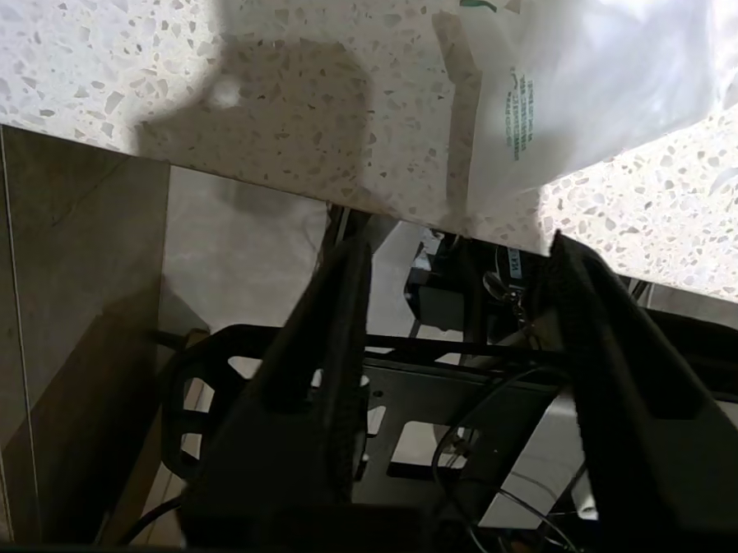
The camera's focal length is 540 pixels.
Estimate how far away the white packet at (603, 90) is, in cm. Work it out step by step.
True size ~ 7.3 cm
Edge pixels: (480, 96), (715, 86)
Size in pixels = sqrt((715 - 480)**2 + (96 - 86)**2) = 235 px
Depth = focal length * true size / size in pixels = 540 * 7.3 / 235 = 16.8 cm
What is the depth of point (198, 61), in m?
0.15
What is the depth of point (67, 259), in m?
0.70
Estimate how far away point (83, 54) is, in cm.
15.2
